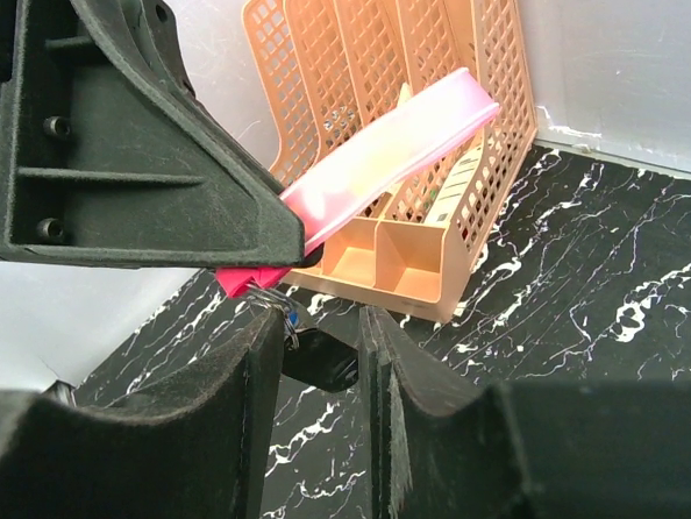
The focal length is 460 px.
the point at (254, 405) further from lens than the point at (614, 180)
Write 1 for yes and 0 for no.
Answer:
0
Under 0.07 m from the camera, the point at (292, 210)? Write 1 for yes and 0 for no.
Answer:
0
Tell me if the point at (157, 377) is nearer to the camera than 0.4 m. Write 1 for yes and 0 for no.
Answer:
0
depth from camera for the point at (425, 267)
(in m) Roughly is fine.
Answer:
0.54 m
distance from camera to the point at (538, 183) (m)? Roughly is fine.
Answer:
0.56 m
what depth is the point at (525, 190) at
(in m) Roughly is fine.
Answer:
0.56 m
